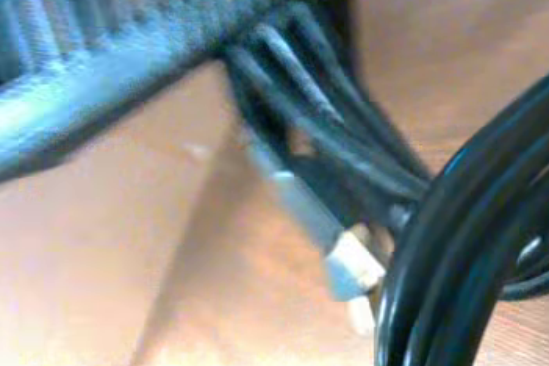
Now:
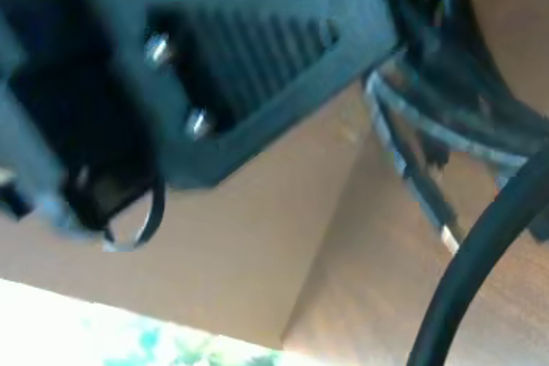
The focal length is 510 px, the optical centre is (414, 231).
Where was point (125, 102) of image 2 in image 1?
out of view
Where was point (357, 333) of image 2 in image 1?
out of view
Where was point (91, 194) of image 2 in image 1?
moved
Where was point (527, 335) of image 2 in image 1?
hidden
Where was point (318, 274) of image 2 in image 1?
[162, 310]
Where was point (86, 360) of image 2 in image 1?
out of view
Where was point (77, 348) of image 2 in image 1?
out of view
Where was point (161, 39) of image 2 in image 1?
out of view
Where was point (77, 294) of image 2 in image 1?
out of view
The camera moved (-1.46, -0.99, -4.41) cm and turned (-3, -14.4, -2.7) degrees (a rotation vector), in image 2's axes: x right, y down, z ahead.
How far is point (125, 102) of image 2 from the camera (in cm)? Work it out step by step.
Match in image 1: out of view, so can't triangulate
Depth by eye: about 14.2 cm
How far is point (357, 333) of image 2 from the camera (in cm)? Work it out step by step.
Match in image 1: out of view, so can't triangulate
Depth by eye: about 61.1 cm
